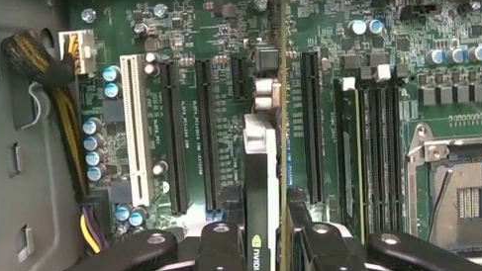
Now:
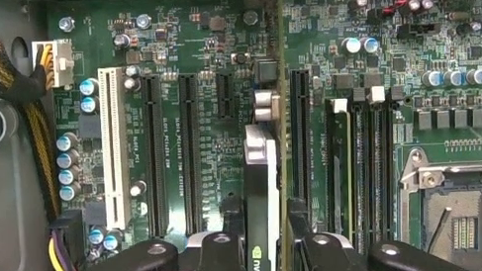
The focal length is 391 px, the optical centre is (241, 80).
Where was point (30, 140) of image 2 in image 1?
[58, 125]
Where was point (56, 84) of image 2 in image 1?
[83, 71]
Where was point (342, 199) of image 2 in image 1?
[353, 173]
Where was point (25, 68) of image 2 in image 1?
[54, 56]
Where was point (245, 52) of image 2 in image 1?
[257, 37]
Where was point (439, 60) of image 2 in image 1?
[442, 39]
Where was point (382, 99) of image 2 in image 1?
[388, 77]
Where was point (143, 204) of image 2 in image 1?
[164, 183]
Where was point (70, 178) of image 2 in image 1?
[97, 159]
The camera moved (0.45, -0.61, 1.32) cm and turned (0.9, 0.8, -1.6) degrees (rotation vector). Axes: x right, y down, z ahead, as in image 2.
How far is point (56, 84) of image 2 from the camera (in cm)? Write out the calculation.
Same point in image 1: (83, 71)
Lens distortion: small
Without the rotation = (83, 71) rotated by (-0.9, -0.8, 1.6) degrees = (77, 73)
Parallax in x = 77 − 56 = 21 px
Pixels from centre = 77 − 241 = -164 px
Depth = (focal length × move right − pixels from centre × move ahead) ÷ parallax = (391 × 0.45 − (-164) × 1.32) ÷ 21 = (175.95 − (-216.48)) ÷ 21 = 392.43 ÷ 21 = 18.7 cm
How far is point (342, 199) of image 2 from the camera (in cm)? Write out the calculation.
Same point in image 1: (353, 173)
Lens distortion: small
Without the rotation = (353, 173) rotated by (-0.9, -0.8, 1.6) degrees = (345, 182)
Parallax in y = 182 − 199 = -17 px
Pixels from centre = 182 − 80 = 102 px
Depth = (focal length × move down − pixels from centre × move ahead) ÷ parallax = (391 × (-0.61) − 102 × 1.32) ÷ (-17) = (-238.51 − 134.64) ÷ (-17) = -373.15 ÷ (-17) = 21.9 cm
